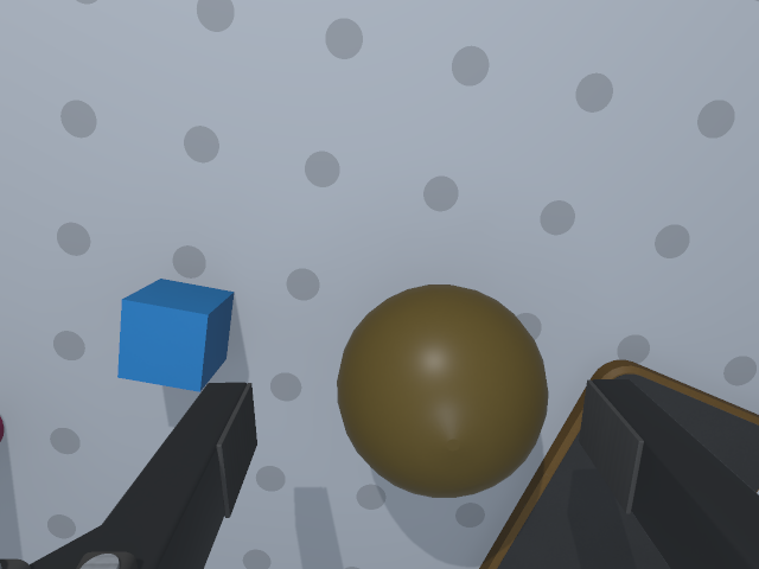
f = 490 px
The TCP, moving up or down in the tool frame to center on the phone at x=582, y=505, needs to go two inches down.
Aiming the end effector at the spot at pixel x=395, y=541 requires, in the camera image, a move down.
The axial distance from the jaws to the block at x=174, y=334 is one inch.
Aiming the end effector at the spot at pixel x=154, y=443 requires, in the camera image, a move down.
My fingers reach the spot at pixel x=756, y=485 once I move five inches right, two inches down and one inch forward.
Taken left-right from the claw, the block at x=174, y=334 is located three inches left.
